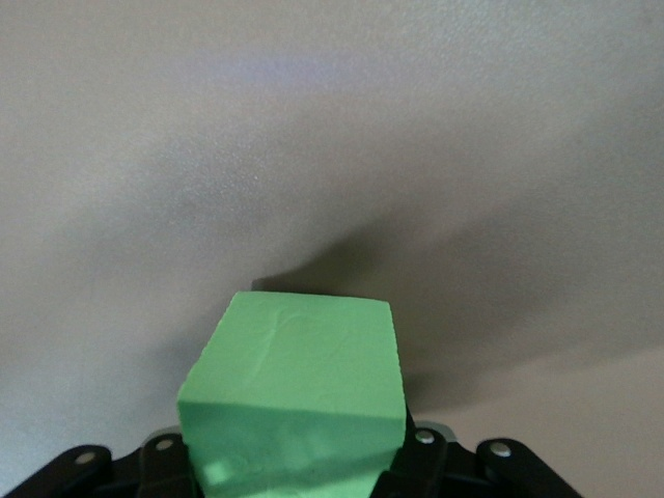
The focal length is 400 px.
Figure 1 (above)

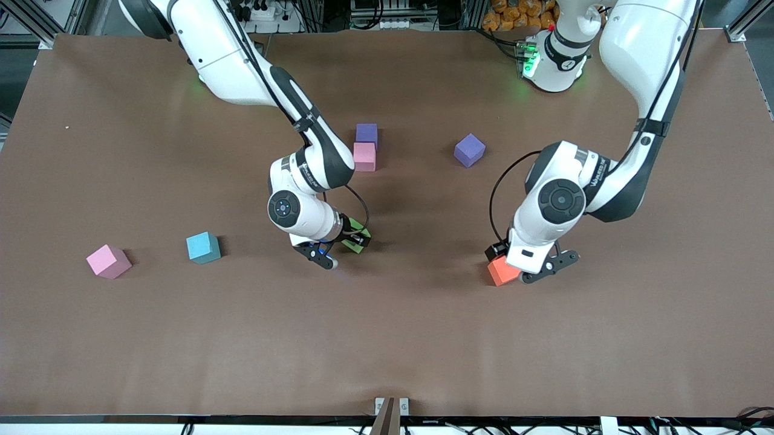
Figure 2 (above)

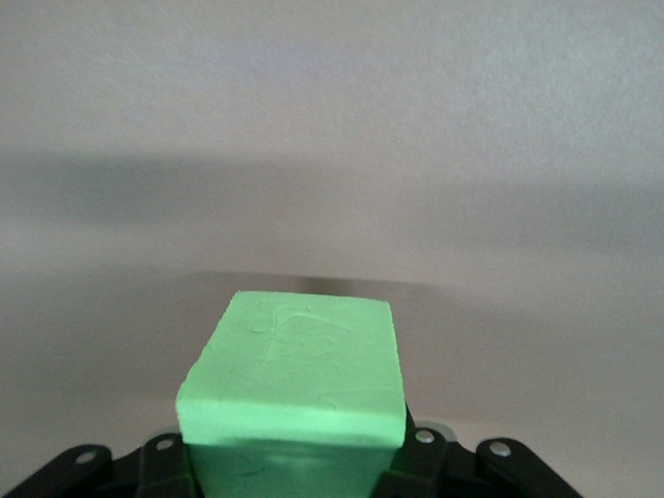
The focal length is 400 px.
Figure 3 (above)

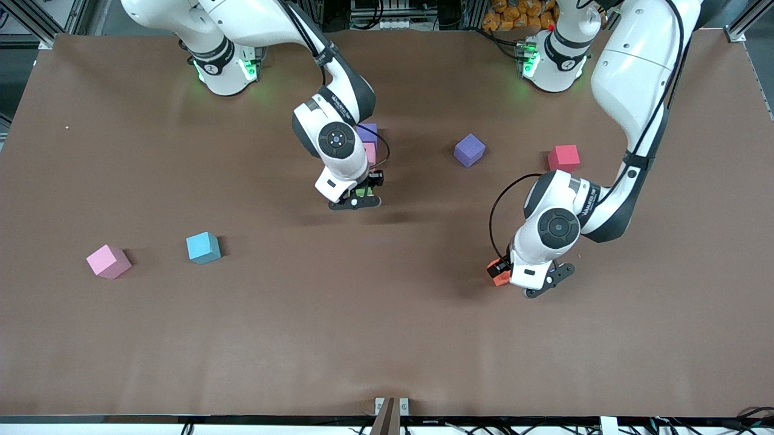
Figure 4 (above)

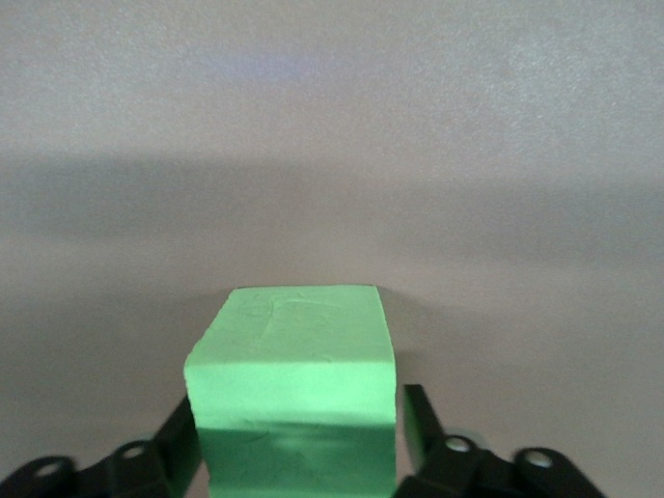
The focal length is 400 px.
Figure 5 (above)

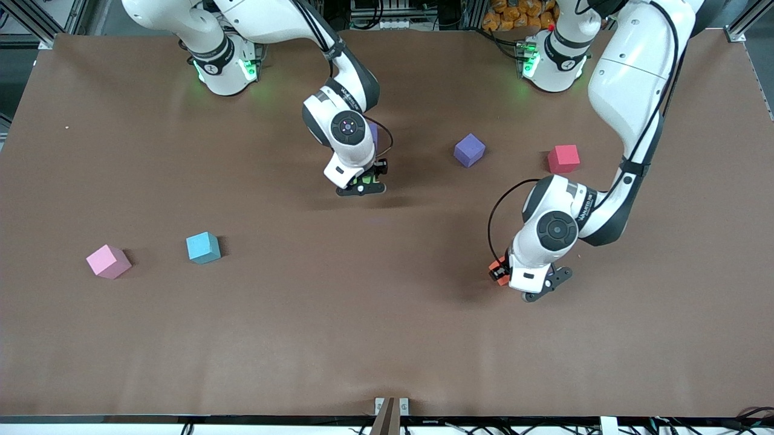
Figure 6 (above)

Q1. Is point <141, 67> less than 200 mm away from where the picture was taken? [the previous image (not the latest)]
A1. yes

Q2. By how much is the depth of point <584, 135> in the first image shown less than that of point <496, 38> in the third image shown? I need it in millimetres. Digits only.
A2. 43

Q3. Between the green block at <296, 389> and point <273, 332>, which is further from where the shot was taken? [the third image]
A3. point <273, 332>

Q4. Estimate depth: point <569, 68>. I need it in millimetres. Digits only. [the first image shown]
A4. 116

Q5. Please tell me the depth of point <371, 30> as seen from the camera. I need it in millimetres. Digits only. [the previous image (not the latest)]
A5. 141

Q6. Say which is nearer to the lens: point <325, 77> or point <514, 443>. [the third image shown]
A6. point <514, 443>

